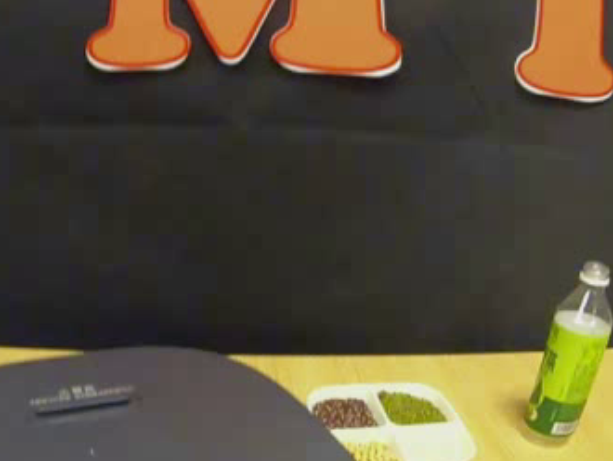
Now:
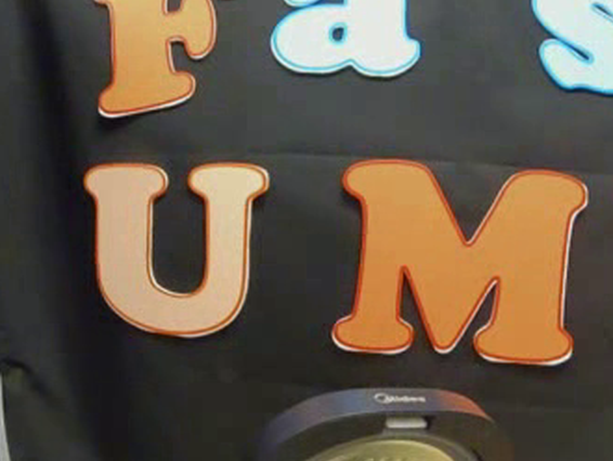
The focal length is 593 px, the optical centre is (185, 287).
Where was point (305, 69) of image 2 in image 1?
out of view
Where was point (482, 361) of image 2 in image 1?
[284, 72]
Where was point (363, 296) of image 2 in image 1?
[120, 3]
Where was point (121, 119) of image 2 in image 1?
out of view
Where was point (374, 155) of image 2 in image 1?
out of view
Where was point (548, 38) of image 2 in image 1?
out of view
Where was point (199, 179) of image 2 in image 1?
out of view
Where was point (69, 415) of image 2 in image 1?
out of view
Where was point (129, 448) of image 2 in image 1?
out of view
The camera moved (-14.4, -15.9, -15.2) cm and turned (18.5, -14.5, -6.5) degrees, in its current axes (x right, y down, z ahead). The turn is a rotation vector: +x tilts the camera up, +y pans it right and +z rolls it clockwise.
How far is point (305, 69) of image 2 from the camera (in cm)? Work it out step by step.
Match in image 1: out of view, so can't triangulate
Estimated depth: about 86.9 cm
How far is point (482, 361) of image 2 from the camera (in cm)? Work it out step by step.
Match in image 1: (284, 72)
Lens distortion: too large to triangulate
Estimated depth: about 79.0 cm
